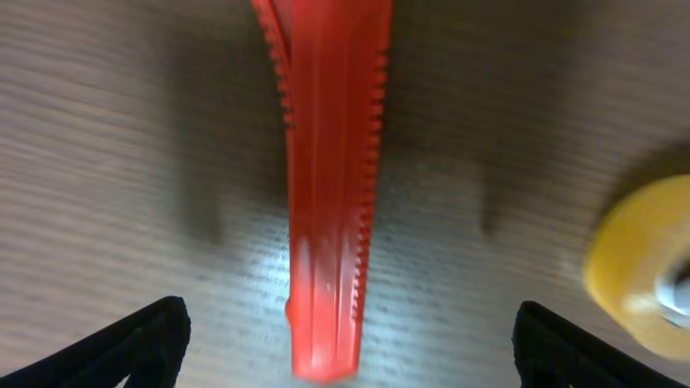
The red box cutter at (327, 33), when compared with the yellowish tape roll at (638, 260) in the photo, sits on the left.
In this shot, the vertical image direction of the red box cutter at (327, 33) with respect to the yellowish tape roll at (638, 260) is up.
